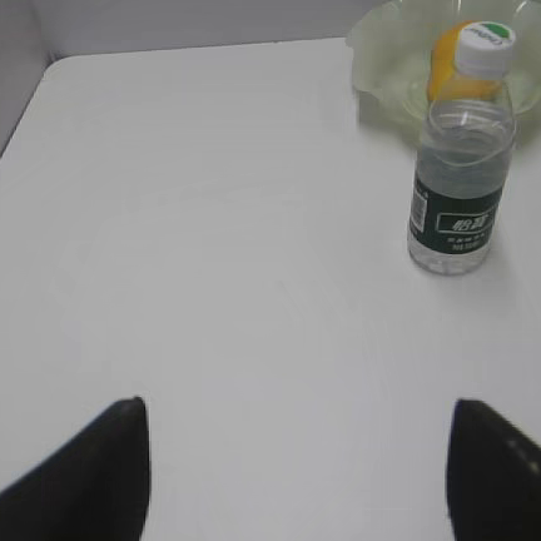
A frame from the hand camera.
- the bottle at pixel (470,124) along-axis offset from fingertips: 0.264 meters.
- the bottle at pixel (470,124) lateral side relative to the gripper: Right.
